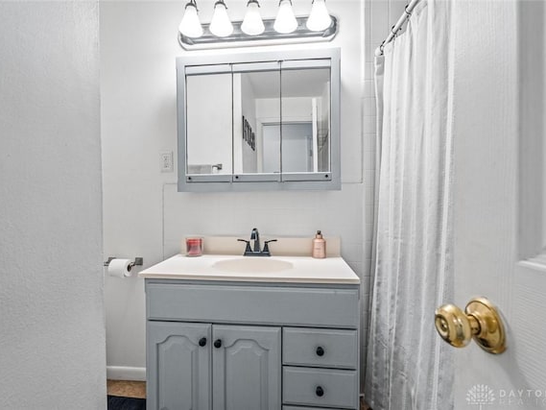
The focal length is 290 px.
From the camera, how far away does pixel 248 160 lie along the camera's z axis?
1.59m

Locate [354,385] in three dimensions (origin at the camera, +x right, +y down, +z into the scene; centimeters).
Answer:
(32, 71, 113)

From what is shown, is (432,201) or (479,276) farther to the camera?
(432,201)

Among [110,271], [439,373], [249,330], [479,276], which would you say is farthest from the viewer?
[110,271]

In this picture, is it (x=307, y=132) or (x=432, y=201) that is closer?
(x=432, y=201)

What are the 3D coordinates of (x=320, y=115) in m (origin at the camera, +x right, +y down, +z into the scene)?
(0.25, -0.48, 1.55)

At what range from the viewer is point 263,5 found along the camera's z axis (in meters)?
1.59

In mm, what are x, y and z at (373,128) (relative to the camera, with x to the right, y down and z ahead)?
(542, -415, 1560)

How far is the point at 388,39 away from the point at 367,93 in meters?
0.28

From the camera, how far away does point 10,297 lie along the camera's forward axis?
0.35m

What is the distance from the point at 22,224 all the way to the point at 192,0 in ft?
5.20

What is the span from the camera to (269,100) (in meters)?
1.57

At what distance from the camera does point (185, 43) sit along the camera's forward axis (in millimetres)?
1599

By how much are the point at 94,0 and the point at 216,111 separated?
1.08 metres

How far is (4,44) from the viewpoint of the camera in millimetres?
343

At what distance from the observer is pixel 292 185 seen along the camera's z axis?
156cm

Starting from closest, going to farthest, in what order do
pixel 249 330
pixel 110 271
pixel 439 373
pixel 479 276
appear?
pixel 479 276 < pixel 439 373 < pixel 249 330 < pixel 110 271

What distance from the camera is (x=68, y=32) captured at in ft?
1.49

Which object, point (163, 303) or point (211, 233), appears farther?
point (211, 233)

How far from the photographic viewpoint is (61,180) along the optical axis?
1.43 ft

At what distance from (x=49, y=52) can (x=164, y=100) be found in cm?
133

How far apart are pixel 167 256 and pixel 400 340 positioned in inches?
49.9

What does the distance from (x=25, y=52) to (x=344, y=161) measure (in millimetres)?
1412
